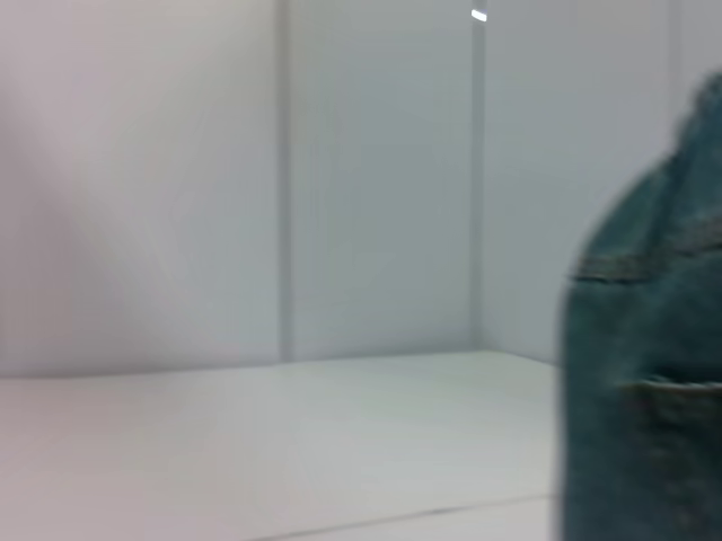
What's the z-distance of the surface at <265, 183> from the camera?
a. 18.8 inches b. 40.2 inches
b
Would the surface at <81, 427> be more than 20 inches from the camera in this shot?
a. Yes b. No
a
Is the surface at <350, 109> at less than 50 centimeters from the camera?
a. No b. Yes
a
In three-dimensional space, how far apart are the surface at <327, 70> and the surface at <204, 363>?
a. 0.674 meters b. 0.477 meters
b
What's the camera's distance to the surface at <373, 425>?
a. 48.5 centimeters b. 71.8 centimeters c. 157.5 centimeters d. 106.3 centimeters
b
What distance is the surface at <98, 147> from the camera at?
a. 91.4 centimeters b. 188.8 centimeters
a
